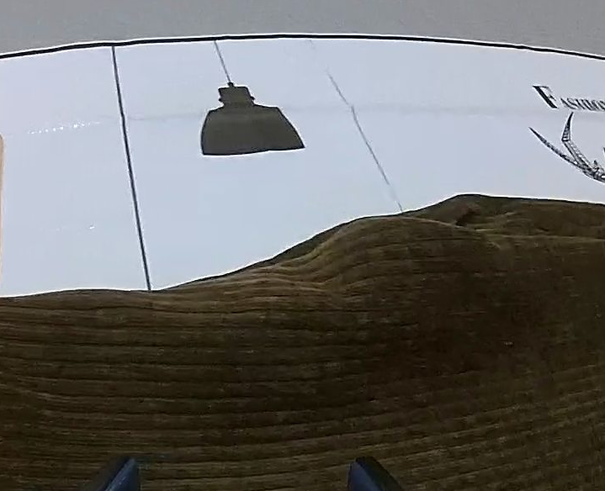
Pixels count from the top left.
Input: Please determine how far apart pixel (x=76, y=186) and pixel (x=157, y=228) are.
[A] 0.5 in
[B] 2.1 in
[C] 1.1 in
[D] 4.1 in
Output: [B]
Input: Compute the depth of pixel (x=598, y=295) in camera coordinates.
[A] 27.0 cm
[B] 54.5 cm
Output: [A]
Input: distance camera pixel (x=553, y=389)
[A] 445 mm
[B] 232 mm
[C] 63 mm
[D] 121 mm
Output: [B]
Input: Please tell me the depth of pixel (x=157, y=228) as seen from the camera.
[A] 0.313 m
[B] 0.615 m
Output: [A]
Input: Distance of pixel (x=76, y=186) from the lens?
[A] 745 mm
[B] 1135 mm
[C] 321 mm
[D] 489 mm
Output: [C]
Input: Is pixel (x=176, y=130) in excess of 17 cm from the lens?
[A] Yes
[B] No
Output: [A]
